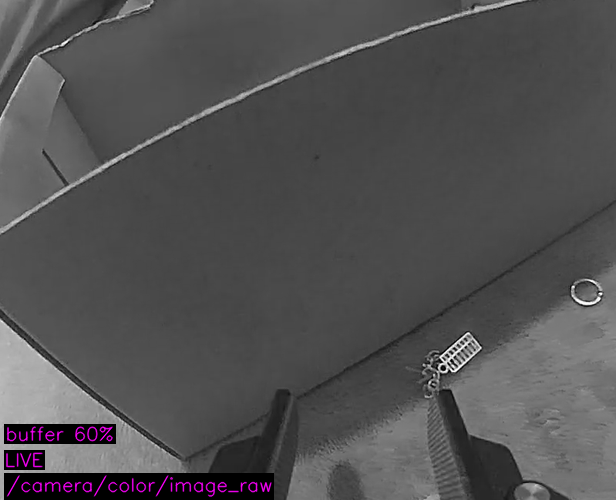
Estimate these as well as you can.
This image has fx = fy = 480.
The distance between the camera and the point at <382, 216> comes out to 5.0 inches.
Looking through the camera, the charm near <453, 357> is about 6.3 inches away.
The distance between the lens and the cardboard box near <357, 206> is 4.7 inches.
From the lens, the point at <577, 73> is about 4.7 inches away.
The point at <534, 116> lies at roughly 4.9 inches from the camera.
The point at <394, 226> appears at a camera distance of 5.1 inches.
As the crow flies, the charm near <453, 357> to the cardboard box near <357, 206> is 2.9 inches.
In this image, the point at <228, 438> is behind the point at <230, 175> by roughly 2.6 inches.
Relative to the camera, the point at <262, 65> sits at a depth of 12.0 inches.
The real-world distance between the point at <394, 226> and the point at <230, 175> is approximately 2.0 inches.
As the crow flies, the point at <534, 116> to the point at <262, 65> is 8.6 inches.
